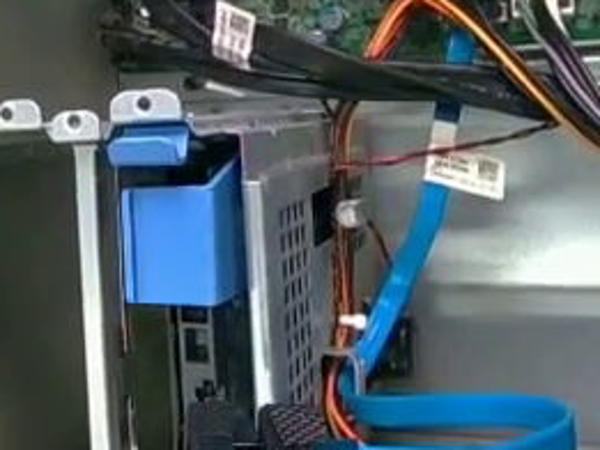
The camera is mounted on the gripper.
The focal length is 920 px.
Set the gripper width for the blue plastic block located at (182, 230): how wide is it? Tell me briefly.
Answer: Looks like 2.7 centimeters.
